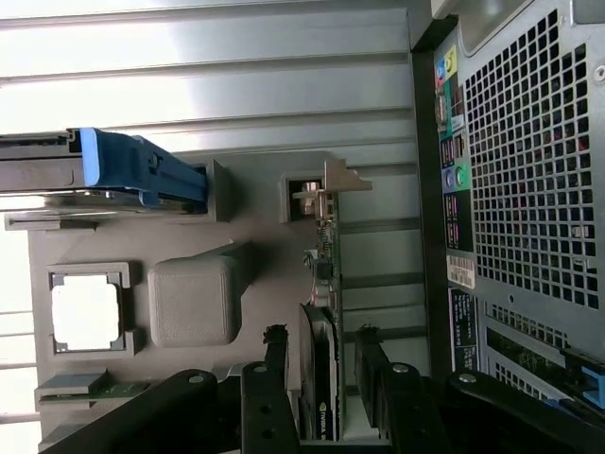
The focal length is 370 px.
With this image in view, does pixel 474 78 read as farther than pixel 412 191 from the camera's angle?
No

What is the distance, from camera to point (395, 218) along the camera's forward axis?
10.58 inches

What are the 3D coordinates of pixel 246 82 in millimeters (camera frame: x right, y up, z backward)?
(-39, 106, -264)

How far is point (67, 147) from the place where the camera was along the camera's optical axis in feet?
0.363

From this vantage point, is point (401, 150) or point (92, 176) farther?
point (401, 150)

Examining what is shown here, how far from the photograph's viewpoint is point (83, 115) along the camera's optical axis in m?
0.264

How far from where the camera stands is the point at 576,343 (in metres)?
0.140

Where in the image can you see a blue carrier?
(142, 170)

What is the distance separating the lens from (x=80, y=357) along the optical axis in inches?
9.81

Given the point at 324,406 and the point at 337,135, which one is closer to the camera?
the point at 324,406

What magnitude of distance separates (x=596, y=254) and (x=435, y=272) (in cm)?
12.8

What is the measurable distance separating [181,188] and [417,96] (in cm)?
16.8

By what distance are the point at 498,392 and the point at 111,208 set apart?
0.435 feet

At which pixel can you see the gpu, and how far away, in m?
[326,270], 0.194 m

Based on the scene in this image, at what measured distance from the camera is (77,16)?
0.262m

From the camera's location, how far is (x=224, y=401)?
10.2 centimetres

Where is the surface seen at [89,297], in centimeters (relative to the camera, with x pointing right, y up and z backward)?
(-14.1, -4.4, -24.5)

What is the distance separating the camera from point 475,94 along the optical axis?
203 millimetres

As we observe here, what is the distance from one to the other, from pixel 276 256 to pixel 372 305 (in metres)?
0.079
